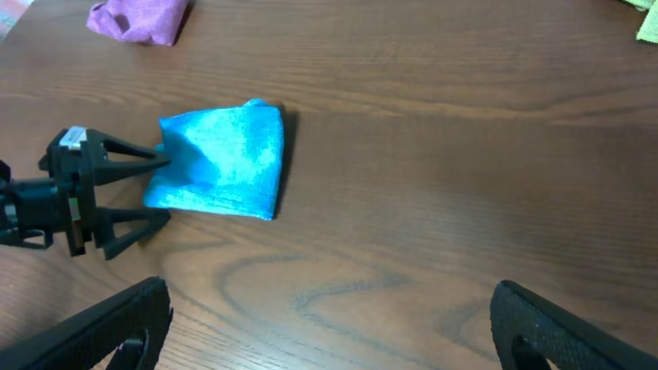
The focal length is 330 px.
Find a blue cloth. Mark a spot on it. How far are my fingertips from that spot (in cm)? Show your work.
Where the fingertips would meet: pixel (325, 306), depth ≈ 9.5 cm
Blue cloth: pixel (222, 142), depth ≈ 39.0 cm
Forward = object depth - fingertip depth = 39.0 - 9.5 = 29.5 cm
Right of the fingertips ≈ -12.1 cm
Down from the fingertips ≈ -8.3 cm
Total distance = √(forward² + right² + down²) = √(29.5² + (-12.1)² + (-8.3)²) = 32.9 cm
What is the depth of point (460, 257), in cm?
30.3
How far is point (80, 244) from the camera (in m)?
0.34
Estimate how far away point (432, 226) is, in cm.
32.1
